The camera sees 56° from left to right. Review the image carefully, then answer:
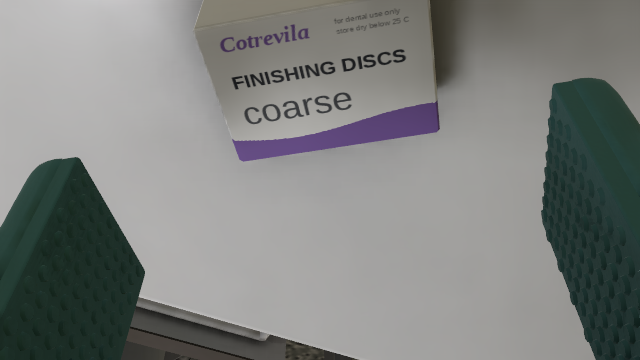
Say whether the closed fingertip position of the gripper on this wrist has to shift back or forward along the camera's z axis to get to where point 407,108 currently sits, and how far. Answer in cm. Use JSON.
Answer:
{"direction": "forward", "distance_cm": 3.6}

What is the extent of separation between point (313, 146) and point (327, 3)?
44 millimetres

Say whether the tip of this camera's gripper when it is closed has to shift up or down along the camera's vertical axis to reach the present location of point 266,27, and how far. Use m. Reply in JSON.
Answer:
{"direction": "up", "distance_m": 0.041}

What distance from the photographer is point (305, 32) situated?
152 millimetres

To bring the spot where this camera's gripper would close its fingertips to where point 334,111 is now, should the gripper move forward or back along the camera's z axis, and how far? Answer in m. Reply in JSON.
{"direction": "forward", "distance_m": 0.037}

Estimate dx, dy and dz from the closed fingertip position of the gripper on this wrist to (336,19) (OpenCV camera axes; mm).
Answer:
(4, -42, 19)

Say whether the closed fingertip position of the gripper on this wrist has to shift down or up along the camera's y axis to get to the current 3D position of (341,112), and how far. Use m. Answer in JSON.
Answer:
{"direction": "up", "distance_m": 0.021}

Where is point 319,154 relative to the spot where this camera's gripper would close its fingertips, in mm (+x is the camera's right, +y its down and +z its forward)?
(0, -11, 73)

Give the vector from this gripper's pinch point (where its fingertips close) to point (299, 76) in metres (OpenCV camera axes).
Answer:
(-0.006, -0.030, 0.030)

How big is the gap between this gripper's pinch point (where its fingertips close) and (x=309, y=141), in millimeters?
46

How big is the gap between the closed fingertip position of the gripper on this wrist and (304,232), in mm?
100

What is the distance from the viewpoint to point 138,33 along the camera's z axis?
17.5 centimetres

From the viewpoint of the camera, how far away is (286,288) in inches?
9.92

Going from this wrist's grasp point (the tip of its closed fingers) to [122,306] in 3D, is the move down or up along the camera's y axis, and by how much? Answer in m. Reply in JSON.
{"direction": "down", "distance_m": 0.026}

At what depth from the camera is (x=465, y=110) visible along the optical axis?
7.57 inches

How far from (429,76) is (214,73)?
57 mm

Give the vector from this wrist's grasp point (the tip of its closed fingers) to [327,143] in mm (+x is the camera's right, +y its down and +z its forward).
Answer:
(2, -13, 45)

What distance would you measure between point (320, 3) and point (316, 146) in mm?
44

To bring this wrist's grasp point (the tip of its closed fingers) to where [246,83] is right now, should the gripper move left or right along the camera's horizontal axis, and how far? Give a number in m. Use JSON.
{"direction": "left", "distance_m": 0.020}

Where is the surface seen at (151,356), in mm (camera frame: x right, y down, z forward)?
(-265, 278, 947)
